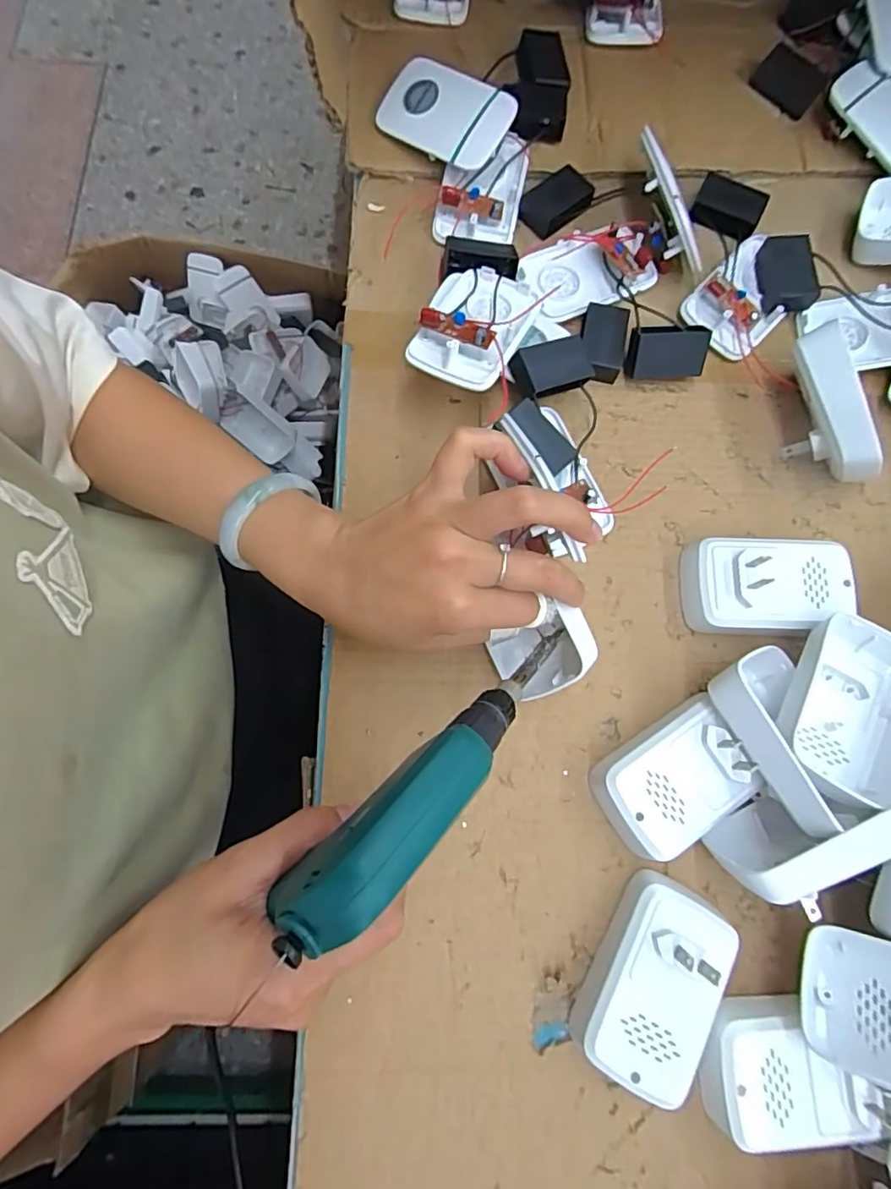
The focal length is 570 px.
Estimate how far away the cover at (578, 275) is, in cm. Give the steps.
Opposite edges: (518, 281), (643, 231)
Physical size ≈ 9.3 cm
Size in the image = √((643 − 518)² + (281 − 231)²) = 135 px
Depth = focal length × physical size ÷ size in the image = 570 × 9.3 ÷ 135 = 39.3 cm
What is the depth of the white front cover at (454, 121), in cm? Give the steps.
Opposite edges: (387, 88), (501, 142)
Physical size ≈ 8.9 cm
Size in the image = √((501 − 387)² + (142 − 88)²) = 126 px
Depth = focal length × physical size ÷ size in the image = 570 × 8.9 ÷ 126 = 40.3 cm
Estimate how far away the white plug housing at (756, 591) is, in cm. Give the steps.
Opposite edges: (678, 586), (855, 586)
Physical size ≈ 10.6 cm
Size in the image = 855 − 678 = 177 px
Depth = focal length × physical size ÷ size in the image = 570 × 10.6 ÷ 177 = 34.1 cm
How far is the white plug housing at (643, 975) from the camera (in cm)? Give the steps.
Opposite edges: (699, 898), (615, 1083)
Physical size ≈ 10.3 cm
Size in the image = √((699 − 615)² + (1083 − 898)²) = 203 px
Depth = focal length × physical size ÷ size in the image = 570 × 10.3 ÷ 203 = 28.9 cm
